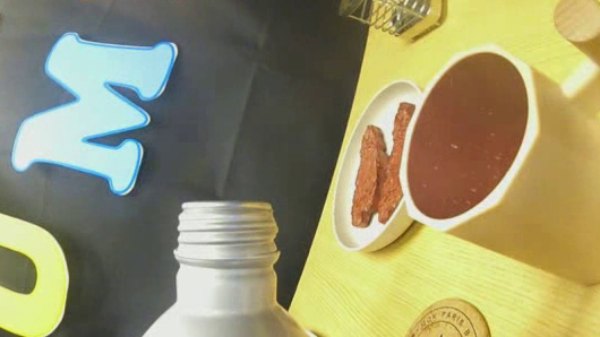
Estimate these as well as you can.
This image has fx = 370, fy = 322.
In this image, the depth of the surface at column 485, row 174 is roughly 17.6 cm.
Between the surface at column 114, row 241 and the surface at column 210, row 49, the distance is 45.8 cm.
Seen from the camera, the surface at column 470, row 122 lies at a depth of 17.5 cm.
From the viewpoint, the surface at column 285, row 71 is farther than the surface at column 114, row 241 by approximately 9.2 cm.
